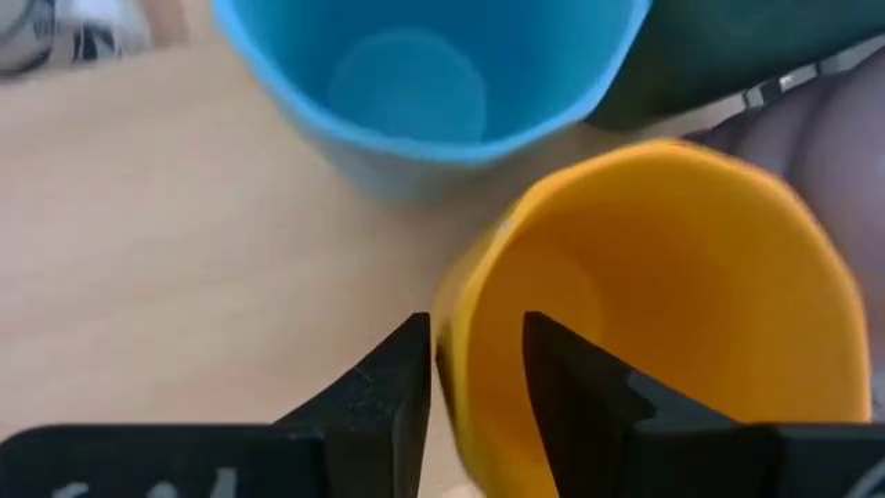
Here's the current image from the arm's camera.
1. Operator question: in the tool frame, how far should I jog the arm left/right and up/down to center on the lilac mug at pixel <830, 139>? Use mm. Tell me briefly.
Move the gripper 77 millimetres right and 44 millimetres up.
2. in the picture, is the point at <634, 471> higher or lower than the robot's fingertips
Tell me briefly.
In the picture, the point at <634, 471> appears lower than the robot's fingertips.
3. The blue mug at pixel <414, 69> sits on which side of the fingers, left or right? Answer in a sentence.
With the gripper as reference, the blue mug at pixel <414, 69> sits to the left.
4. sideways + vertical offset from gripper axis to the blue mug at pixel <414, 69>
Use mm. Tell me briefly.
The gripper should go 21 millimetres left and 61 millimetres up.
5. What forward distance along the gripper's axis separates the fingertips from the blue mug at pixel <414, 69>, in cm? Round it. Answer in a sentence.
In the gripper's forward direction, the gap from the tips to the blue mug at pixel <414, 69> measures 10 centimetres.
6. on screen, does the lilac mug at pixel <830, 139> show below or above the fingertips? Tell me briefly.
The lilac mug at pixel <830, 139> appears above the fingertips in the shot.
